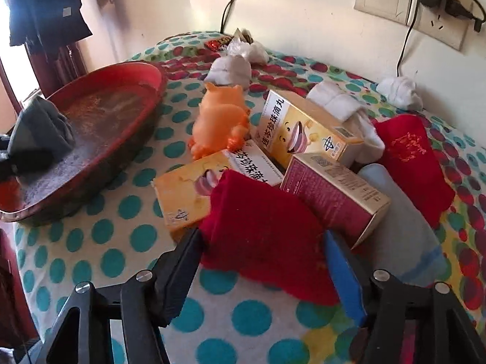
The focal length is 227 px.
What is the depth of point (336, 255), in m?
0.094
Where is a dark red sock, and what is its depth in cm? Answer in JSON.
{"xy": [264, 236], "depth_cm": 10.6}
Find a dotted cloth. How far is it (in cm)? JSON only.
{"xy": [124, 210], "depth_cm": 16.9}
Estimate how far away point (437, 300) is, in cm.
5.1
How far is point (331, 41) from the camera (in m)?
0.321
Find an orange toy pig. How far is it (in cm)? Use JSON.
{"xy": [219, 118], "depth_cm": 17.7}
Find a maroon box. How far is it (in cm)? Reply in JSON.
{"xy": [337, 195], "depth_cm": 11.5}
